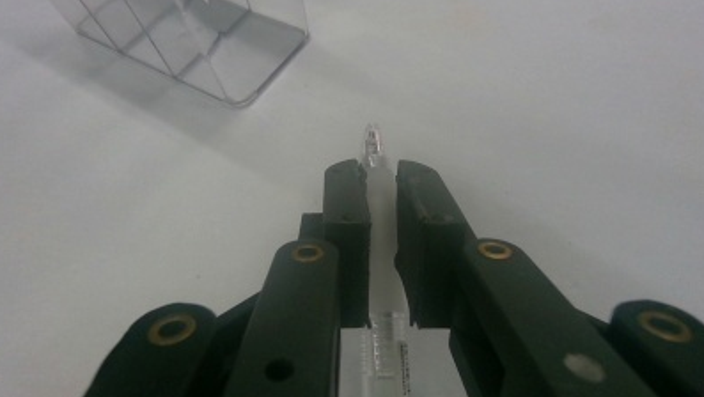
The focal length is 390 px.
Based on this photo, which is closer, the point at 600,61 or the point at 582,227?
the point at 582,227

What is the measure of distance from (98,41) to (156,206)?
4.58 inches

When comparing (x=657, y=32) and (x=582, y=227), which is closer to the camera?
(x=582, y=227)

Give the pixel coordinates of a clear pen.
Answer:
(380, 241)

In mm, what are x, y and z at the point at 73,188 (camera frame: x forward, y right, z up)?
(165, -120, 4)

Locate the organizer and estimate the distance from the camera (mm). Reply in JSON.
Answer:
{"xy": [188, 38], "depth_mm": 151}

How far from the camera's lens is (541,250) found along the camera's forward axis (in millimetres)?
138

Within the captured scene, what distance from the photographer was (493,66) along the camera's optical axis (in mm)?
182

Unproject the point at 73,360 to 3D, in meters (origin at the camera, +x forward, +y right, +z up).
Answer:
(0.131, -0.096, -0.056)

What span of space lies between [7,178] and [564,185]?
0.778 ft

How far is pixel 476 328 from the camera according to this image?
2.74 inches

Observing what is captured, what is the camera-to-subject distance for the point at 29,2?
23.2 cm

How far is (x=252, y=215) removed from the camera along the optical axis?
0.15 m

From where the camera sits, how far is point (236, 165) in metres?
0.16

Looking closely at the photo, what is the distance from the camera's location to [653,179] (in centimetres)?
14.8

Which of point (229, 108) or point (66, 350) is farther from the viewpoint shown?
point (229, 108)

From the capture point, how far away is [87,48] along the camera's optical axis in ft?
0.68

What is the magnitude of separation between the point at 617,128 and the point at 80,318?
0.22m

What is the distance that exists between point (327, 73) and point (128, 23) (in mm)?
90
